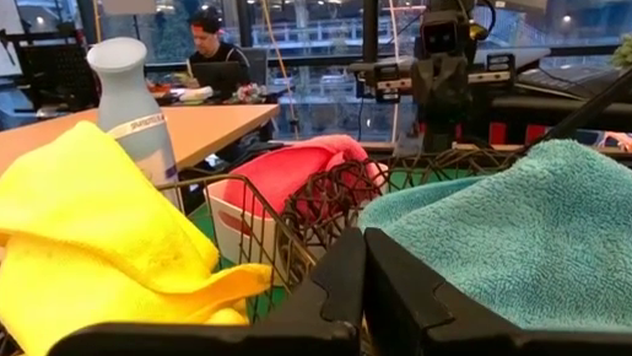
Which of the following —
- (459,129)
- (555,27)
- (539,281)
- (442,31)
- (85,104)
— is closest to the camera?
(539,281)

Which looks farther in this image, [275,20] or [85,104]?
[275,20]

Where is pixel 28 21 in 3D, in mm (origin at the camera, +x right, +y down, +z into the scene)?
(-2612, -1422, 3573)

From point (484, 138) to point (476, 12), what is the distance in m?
0.597

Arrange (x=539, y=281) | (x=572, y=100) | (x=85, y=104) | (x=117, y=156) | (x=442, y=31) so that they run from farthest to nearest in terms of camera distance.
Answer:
(x=85, y=104), (x=572, y=100), (x=442, y=31), (x=117, y=156), (x=539, y=281)

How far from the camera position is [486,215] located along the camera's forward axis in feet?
0.738

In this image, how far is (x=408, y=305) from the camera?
0.065 meters

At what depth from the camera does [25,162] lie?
25.8 centimetres

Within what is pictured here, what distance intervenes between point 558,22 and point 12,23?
4772 millimetres

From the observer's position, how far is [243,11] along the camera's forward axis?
3464mm

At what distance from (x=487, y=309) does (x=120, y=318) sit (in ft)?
0.739

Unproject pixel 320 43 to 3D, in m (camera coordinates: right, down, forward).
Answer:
(0.041, -1.166, 3.452)

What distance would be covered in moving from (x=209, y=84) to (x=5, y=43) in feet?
3.620

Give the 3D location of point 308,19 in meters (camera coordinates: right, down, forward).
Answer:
(-0.064, -1.367, 3.419)

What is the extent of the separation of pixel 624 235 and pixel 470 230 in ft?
0.268

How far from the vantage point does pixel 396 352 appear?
71 millimetres

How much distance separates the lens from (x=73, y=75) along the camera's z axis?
7.081 ft

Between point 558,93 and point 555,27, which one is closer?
point 558,93

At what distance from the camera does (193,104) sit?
218.1cm

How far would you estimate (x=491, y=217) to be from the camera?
22.5 cm

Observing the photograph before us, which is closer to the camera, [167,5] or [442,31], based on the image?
[442,31]

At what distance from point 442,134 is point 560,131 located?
0.187 m

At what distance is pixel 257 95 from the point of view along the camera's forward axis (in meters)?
2.198
